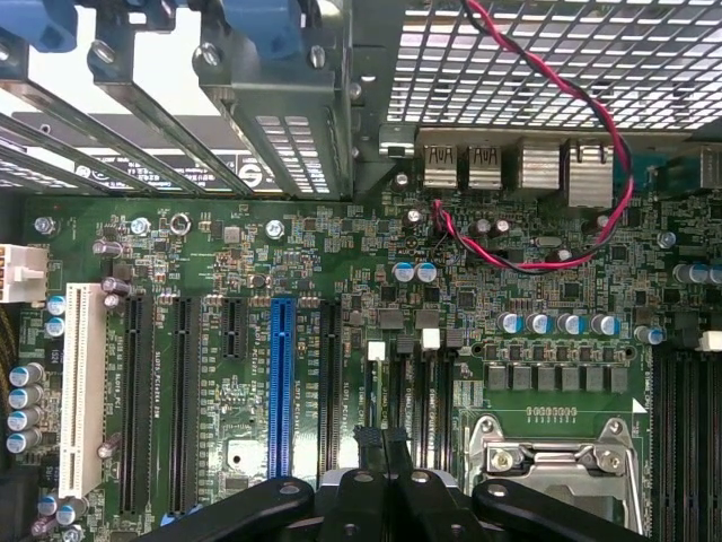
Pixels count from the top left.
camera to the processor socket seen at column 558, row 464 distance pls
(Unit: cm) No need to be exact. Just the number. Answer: 19
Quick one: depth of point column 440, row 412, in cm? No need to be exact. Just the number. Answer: 19
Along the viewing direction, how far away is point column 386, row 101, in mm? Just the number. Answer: 140
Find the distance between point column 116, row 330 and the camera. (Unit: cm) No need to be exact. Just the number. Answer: 19
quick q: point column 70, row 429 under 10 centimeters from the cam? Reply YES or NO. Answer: NO
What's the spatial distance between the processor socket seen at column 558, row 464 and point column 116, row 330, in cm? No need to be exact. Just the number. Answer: 20
